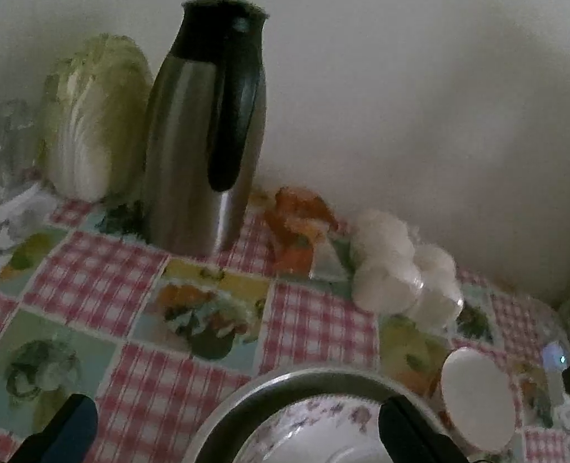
[INFO] depth order the surface at (4,309) vs the surface at (16,417) - farther: The surface at (4,309).
[INFO] the surface at (163,440) depth value: 21 centimeters.
[INFO] which farther the surface at (85,277) vs the surface at (438,56): The surface at (438,56).
[INFO] depth at the surface at (521,291): 56 centimeters.
